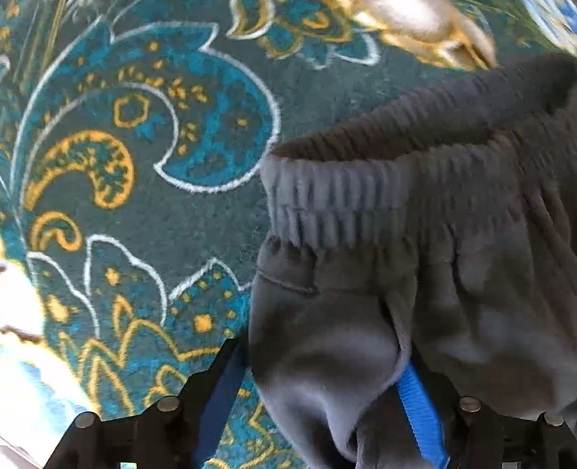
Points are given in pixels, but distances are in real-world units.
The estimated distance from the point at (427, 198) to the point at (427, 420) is 0.084 meters.
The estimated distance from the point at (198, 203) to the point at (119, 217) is 0.035 meters.
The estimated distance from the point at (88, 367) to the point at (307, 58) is 0.173 meters.
